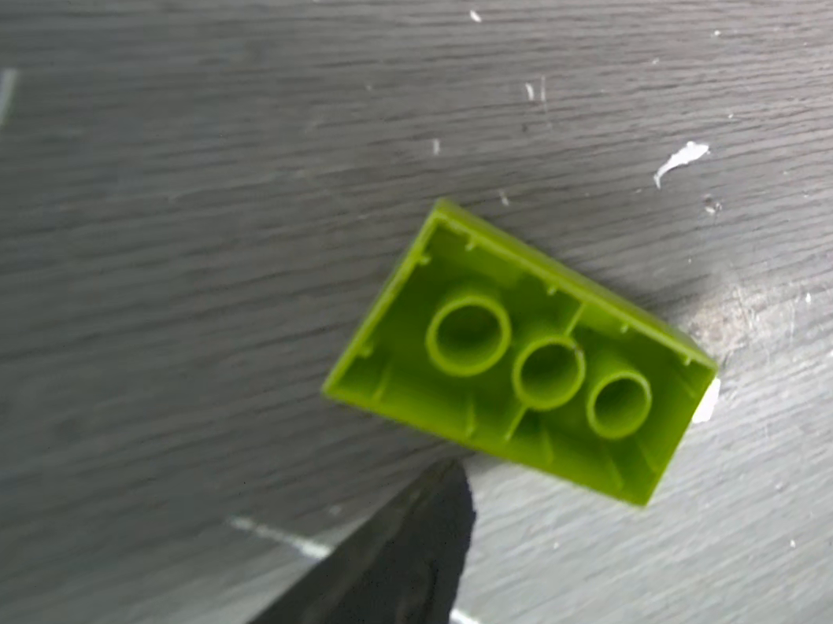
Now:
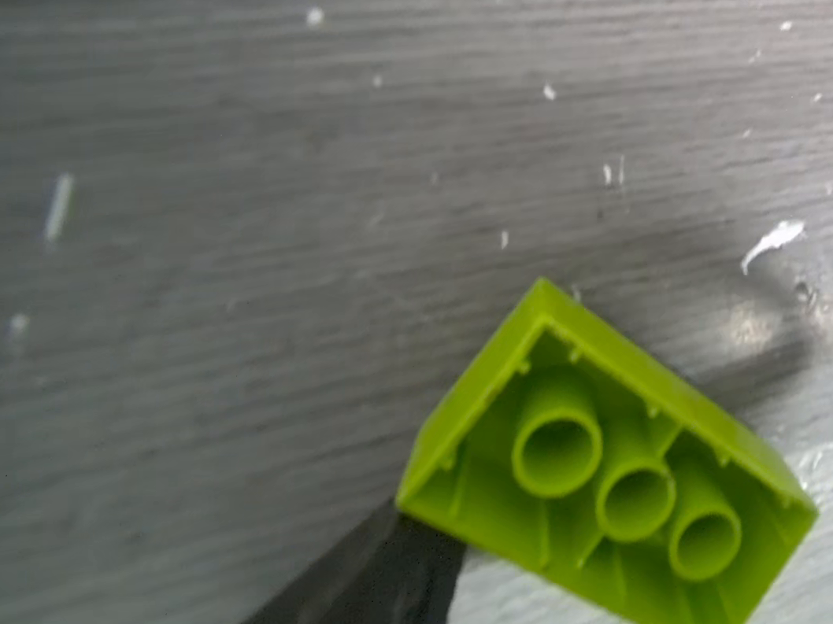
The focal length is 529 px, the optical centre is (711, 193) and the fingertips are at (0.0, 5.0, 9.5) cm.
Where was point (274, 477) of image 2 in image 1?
[215, 363]
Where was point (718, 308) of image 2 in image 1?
[635, 217]
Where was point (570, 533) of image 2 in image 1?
[500, 414]
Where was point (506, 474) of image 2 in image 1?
[424, 358]
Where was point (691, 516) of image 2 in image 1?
[603, 383]
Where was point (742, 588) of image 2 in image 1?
[658, 441]
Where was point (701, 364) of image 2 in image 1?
[620, 267]
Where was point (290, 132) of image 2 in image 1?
[231, 40]
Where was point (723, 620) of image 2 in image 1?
[647, 471]
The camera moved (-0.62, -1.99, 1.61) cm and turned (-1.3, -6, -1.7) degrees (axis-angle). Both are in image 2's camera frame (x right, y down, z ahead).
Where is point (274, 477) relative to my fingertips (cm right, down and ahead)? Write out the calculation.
In image 1: (215, 363)
Lens distortion: small
Without the rotation = (215, 363) rotated by (1.3, 6, 1.7) degrees = (309, 323)
Parallax in y = 323 - 477 = -154 px
Pixels from centre = 323 - 193 = 130 px
Depth = (focal length × move down - pixels from centre × move ahead) / parallax = (529 × (-1.99) - 130 × 1.61) / (-154) = (-1052.71 - 209.3) / (-154) = -1262.01 / (-154) = 8.2 cm
Right of the camera ≈ -6.8 cm
Down from the camera ≈ 4.1 cm
Offset = (right, down, depth) - fingertips = (-6.8, 4.1, 8.2) - (0.0, 5.0, 9.5) = (-6.8, -0.9, -1.3) cm
Would the fingertips close on that exact spot? no
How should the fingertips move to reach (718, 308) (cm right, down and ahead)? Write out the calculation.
In image 1: (635, 217)
Lens distortion: small
Without the rotation = (635, 217) rotated by (1.3, 6, 1.7) degrees = (690, 203)
Parallax in y = 203 - 308 = -105 px
Pixels from centre = 203 - 193 = 10 px
Depth = (focal length × move down - pixels from centre × move ahead) / parallax = (529 × (-1.99) - 10 × 1.61) / (-105) = (-1052.71 - 16.1) / (-105) = -1068.81 / (-105) = 10.2 cm
Right of the camera = (x - centre x) × depth / focal length = (718 - 711) × 10.2 / 529 = 0.1 cm
Down from the camera = (y - centre y) × depth / focal length = (308 - 193) × 10.2 / 529 = 2.2 cm
Offset = (right, down, depth) - fingertips = (0.1, 2.2, 10.2) - (0.0, 5.0, 9.5) = (0.1, -2.8, 0.7) cm
Would the fingertips close on that exact spot? no
